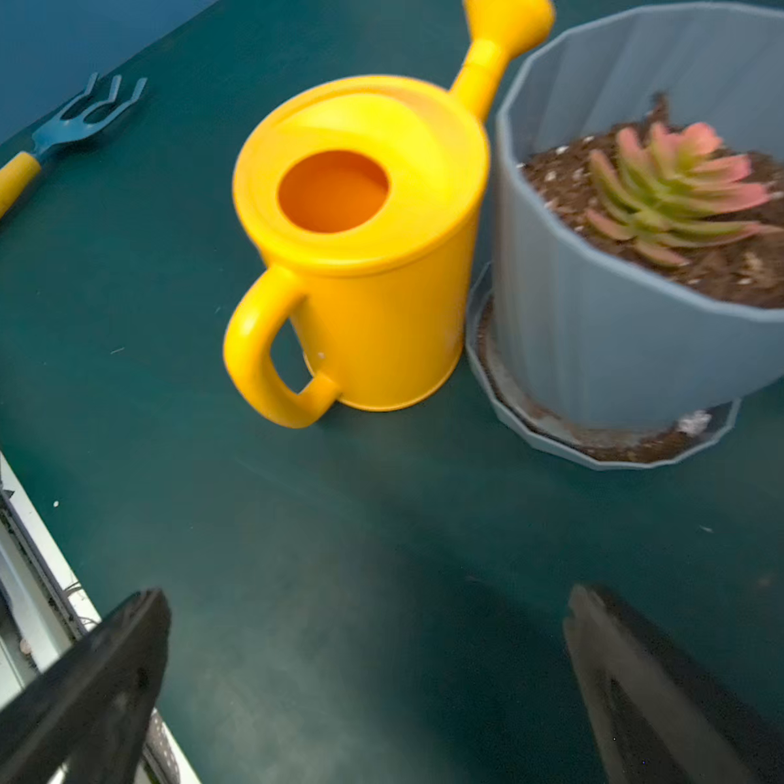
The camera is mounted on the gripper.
Operator: Vertical offset of the small pink-green succulent w.r.t. gripper axis, tool frame.
Robot: 7.2 cm up.
Operator: The gripper tips — how far from the yellow watering can?
Robot: About 14.9 cm.
Operator: Exercise: find the lateral displacement from the fingertips to the small pink-green succulent.
Robot: 11.8 cm right.
Operator: How far is the small pink-green succulent beyond where the jaws currently end, along the gripper axis?
Robot: About 11.5 cm.
